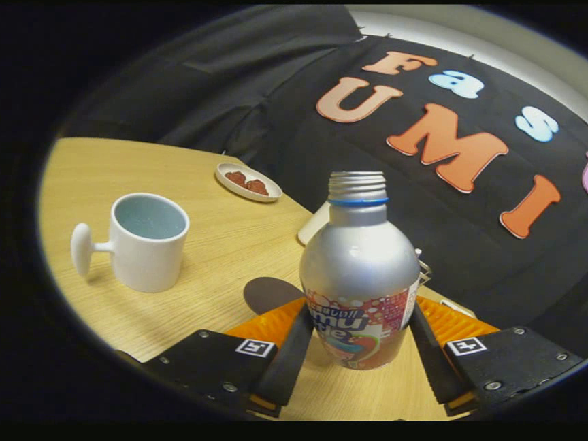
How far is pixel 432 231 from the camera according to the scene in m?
0.71

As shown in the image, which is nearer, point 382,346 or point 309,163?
point 382,346

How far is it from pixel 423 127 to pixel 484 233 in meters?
0.53

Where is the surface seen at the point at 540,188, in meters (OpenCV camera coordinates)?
(0.904, -0.150, 0.436)

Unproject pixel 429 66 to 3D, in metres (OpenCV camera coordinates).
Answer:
(0.511, -0.789, 0.602)

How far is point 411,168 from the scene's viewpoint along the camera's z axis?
28.53 inches

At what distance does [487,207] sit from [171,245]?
2.960ft

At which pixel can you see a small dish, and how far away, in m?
[248, 182], 0.606 m

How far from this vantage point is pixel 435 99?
2.051 ft

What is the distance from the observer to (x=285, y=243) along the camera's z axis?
46.8 centimetres

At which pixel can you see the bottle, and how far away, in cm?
(359, 268), 8.9 cm

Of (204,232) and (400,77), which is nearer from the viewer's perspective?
(204,232)

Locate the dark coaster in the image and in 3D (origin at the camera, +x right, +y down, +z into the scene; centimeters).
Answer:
[267,293], at (-4.1, 11.3, 29.2)

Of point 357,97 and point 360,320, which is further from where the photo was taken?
point 357,97

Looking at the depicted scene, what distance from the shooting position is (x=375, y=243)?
92 millimetres

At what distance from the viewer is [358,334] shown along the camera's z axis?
0.10m

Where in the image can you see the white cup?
[148,239]

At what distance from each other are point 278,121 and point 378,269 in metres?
1.06

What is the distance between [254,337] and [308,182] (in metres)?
0.91

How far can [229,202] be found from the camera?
487 mm

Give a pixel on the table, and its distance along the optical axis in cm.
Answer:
[220,239], 34.6 cm

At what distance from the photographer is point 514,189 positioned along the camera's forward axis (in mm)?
511
